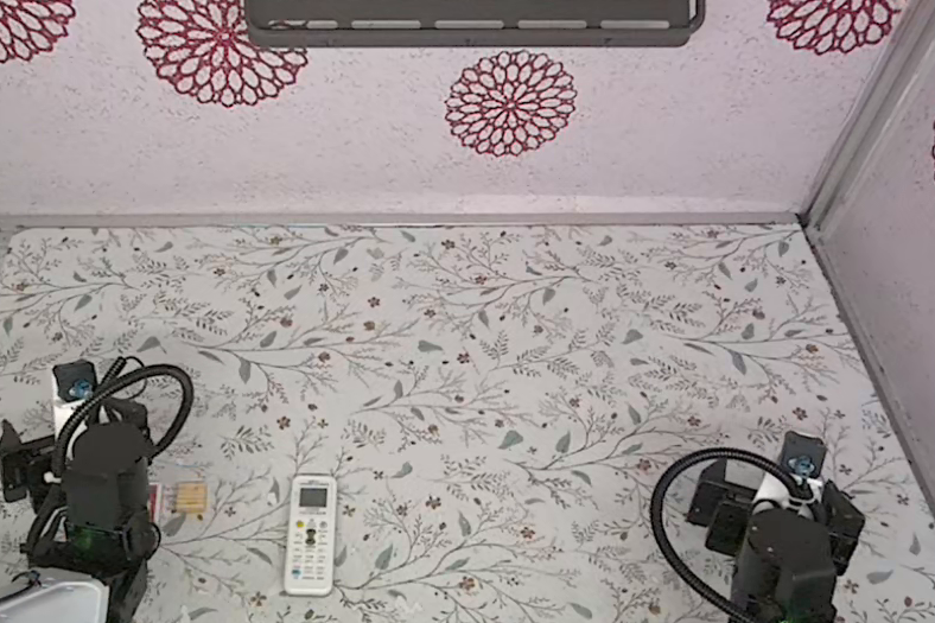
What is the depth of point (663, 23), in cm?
95.4
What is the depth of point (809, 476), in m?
0.731
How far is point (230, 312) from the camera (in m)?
1.130
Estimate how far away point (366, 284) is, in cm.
116.9
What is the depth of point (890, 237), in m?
1.142
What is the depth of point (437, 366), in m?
1.082
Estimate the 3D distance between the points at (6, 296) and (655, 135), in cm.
88.8
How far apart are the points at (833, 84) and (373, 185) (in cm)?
60.9
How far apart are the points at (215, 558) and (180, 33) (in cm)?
60.9
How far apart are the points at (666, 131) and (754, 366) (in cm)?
33.0
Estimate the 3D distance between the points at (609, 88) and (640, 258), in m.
0.233
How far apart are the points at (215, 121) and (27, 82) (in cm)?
23.5
